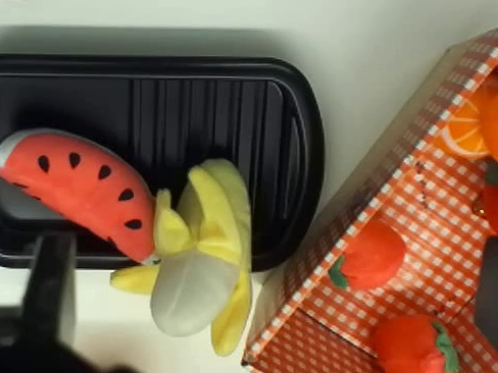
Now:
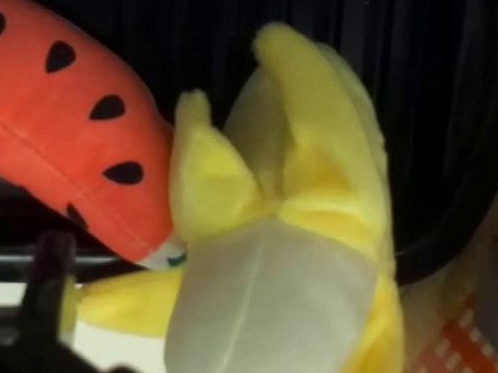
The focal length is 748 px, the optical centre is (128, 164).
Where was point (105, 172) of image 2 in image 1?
[125, 224]
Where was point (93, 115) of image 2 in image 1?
[119, 198]
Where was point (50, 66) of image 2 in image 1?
[100, 176]
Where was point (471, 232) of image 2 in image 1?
[297, 247]
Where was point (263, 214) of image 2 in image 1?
[191, 246]
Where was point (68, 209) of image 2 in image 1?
[108, 238]
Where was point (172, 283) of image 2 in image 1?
[155, 271]
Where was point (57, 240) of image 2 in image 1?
on the gripper
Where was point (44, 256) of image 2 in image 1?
on the gripper
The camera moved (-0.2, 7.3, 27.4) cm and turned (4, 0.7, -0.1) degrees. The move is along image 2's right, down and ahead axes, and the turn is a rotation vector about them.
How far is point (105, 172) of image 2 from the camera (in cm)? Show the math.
Same point in image 1: (125, 224)
Lens distortion: small
Corrected for the turn = (125, 224) rotated by (-4, -0.7, 0.1) degrees = (116, 277)
Shift in y = 277 - 172 = 105 px
Pixels from centre = 277 - 164 = 113 px
Depth = (focal length * move down - pixels from centre * move ahead) / shift = (748 * 7.3 - 113 * 27.4) / 105 = (5460.4 - 3096.2) / 105 = 2364.2 / 105 = 22.5 cm
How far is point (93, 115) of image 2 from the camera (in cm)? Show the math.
Same point in image 1: (119, 198)
Lens distortion: small
Corrected for the turn = (119, 198) rotated by (-4, -0.7, 0.1) degrees = (110, 251)
Shift in y = 251 - 115 = 136 px
Pixels from centre = 251 - 164 = 87 px
Depth = (focal length * move down - pixels from centre * move ahead) / shift = (748 * 7.3 - 87 * 27.4) / 136 = (5460.4 - 2383.8) / 136 = 3076.6 / 136 = 22.6 cm
